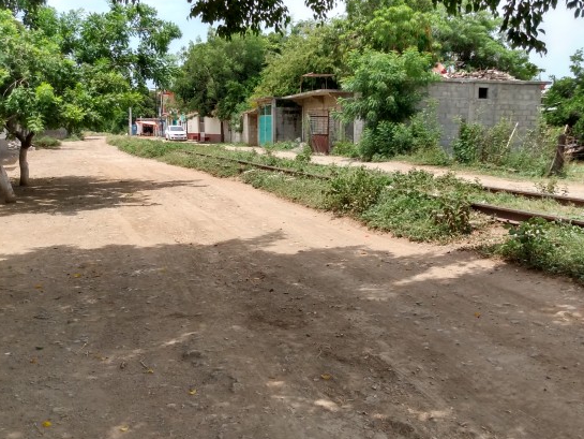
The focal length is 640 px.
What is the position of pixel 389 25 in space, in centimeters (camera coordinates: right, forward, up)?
(481, 3109, 956)

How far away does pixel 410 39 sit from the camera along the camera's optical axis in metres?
31.4

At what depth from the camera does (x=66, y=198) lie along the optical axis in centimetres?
1606

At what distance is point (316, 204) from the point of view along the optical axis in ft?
42.3

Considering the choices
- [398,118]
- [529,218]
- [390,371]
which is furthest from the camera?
[398,118]

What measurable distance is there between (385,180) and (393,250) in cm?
344

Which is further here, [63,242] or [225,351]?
[63,242]

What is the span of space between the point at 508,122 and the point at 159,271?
62.1 feet

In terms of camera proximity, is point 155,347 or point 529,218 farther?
point 529,218

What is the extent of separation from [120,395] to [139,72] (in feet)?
61.8

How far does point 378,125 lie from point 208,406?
21817 mm

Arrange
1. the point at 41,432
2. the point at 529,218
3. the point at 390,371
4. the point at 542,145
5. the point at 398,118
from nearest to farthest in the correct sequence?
the point at 41,432
the point at 390,371
the point at 529,218
the point at 542,145
the point at 398,118

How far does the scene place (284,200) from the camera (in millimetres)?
14555

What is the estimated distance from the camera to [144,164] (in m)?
28.2

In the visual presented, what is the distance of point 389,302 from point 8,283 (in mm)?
4338

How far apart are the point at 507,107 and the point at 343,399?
75.3ft

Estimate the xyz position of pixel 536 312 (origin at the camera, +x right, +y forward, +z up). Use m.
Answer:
(2.30, 5.93, -0.88)

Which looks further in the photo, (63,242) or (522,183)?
(522,183)

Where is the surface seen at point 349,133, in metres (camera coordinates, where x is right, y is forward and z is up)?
(2.70, 29.56, 3.99)

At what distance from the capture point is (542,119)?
24441 mm

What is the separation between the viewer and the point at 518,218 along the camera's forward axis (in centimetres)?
975

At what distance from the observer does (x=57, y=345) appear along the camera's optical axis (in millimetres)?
5319

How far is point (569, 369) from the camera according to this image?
15.0 ft
